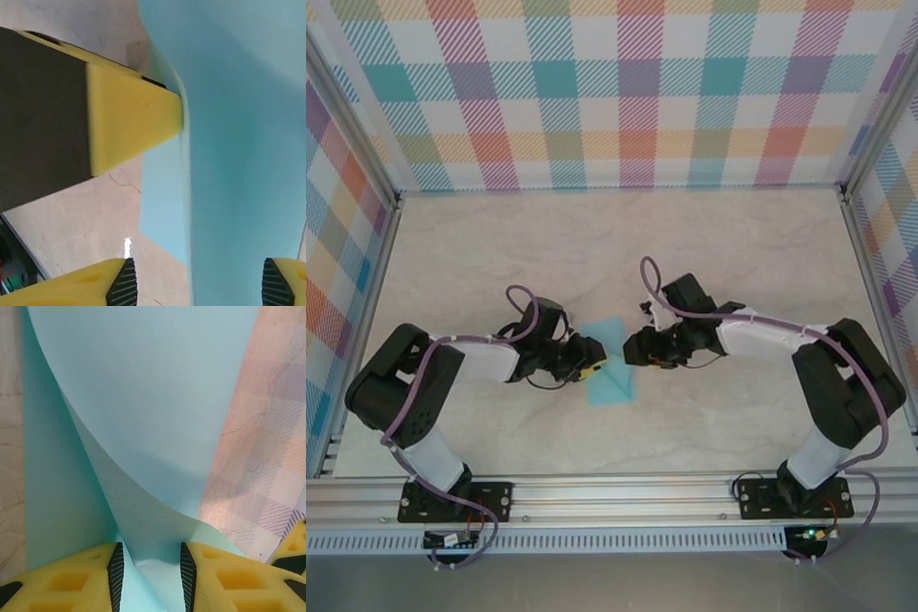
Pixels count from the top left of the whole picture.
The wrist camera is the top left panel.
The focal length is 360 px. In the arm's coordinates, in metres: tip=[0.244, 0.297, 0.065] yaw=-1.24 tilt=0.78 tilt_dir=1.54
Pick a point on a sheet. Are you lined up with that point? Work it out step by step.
Sheet: at (270, 105)
Going straight down, the gripper lands at: (299, 212)
Gap right in the picture ≈ -0.014 m
Gap up in the picture ≈ 0.039 m
Picture right, in the arm's axes = (cos(yaw), sin(yaw)) = (cos(-1.24), sin(-1.24)) = (0.325, -0.946)
Picture up, in the arm's axes = (-sin(yaw), cos(yaw)) = (0.946, 0.325)
Move = gap right × picture right + gap up × picture up = -0.014 × (0.325, -0.946) + 0.039 × (0.946, 0.325) = (0.032, 0.026) m
Target = tip + move = (0.244, 0.297) + (0.032, 0.026) = (0.276, 0.323) m
Distance to move = √(0.032² + 0.026²) = 0.041 m
Lined up (within 0.02 m)? 0.041 ≥ 0.02, so no
